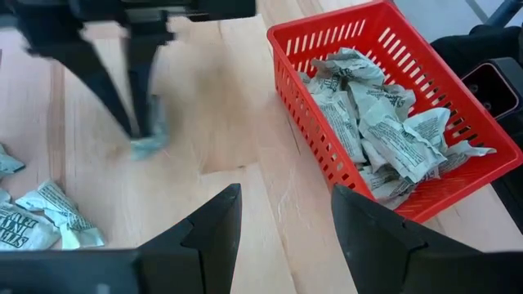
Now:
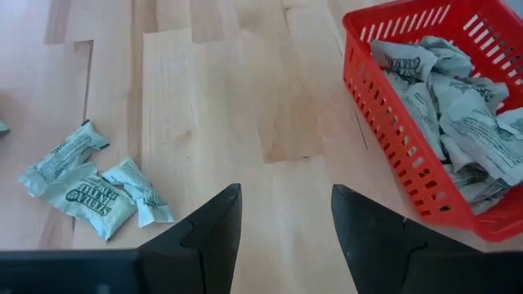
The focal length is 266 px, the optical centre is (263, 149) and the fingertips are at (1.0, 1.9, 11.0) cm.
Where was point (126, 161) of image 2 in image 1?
[45, 184]
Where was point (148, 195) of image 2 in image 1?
[72, 220]
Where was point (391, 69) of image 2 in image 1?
[317, 79]
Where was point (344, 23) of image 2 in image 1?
[269, 35]
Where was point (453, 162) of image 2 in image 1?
[372, 163]
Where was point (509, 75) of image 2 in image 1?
[416, 83]
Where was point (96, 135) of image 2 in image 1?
[7, 158]
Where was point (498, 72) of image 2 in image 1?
[408, 80]
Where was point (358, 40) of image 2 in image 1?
[282, 53]
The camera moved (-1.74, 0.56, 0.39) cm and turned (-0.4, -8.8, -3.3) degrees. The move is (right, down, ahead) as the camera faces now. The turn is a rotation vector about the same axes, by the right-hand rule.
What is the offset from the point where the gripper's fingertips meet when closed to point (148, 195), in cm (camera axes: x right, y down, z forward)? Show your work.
Same point in image 1: (72, 220)
Lens distortion: small
Corrected for the turn = (72, 220) rotated by (0.4, 8.8, 3.3) degrees = (125, 203)
Shift in x = 125 - 148 = -23 px
Pixels from centre = 125 - 263 = -138 px
Depth = (focal length * move right - pixels from centre * move ahead) / shift = (266 * (-1.74) - (-138) * 0.39) / (-23) = (-462.84 - (-53.82)) / (-23) = -409.02 / (-23) = 17.8 cm
Right of the camera = (x - centre x) * depth / focal length = (148 - 263) * 17.8 / 266 = -7.7 cm
Down from the camera = (y - centre y) * depth / focal length = (195 - 149) * 17.8 / 266 = 3.1 cm
From the fingertips = (right, down, depth) - fingertips = (-7.7, 3.1, 17.8) - (1.0, 1.9, 11.0) = (-8.7, 1.2, 6.8) cm
Between the fingers? no
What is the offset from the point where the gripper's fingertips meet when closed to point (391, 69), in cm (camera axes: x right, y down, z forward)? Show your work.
Same point in image 1: (317, 79)
Lens distortion: small
Corrected for the turn = (317, 79) rotated by (0.4, 8.8, 3.3) degrees = (366, 78)
Shift in x = 366 - 391 = -25 px
Pixels from centre = 366 - 263 = 103 px
Depth = (focal length * move right - pixels from centre * move ahead) / shift = (266 * (-1.74) - 103 * 0.39) / (-25) = (-462.84 - 40.17) / (-25) = -503.01 / (-25) = 20.1 cm
Right of the camera = (x - centre x) * depth / focal length = (391 - 263) * 20.1 / 266 = 9.7 cm
Down from the camera = (y - centre y) * depth / focal length = (69 - 149) * 20.1 / 266 = -6.0 cm
From the fingertips = (right, down, depth) - fingertips = (9.7, -6.0, 20.1) - (1.0, 1.9, 11.0) = (8.7, -7.9, 9.1) cm
Between the fingers? no
